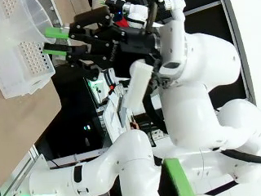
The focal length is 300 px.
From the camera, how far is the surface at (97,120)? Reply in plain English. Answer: Judging by eye, the surface at (97,120) is 9 feet from the camera.
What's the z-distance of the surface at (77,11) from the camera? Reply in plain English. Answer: The distance from the camera to the surface at (77,11) comes out to 7 feet.
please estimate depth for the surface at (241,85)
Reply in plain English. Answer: Along the camera's viewing axis, the surface at (241,85) is 16 feet out.
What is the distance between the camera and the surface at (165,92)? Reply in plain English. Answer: The depth of the surface at (165,92) is 2 feet.
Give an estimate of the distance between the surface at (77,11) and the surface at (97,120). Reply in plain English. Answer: The distance separating the surface at (77,11) and the surface at (97,120) is roughly 3 feet.
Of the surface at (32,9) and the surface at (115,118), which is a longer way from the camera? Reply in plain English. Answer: Of the surface at (32,9) and the surface at (115,118), the one sitting further away is the surface at (115,118).
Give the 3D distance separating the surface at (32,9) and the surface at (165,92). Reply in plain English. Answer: The segment joining the surface at (32,9) and the surface at (165,92) has a length of 1 foot.
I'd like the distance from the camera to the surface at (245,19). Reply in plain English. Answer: The camera sees the surface at (245,19) at a depth of 14 feet.
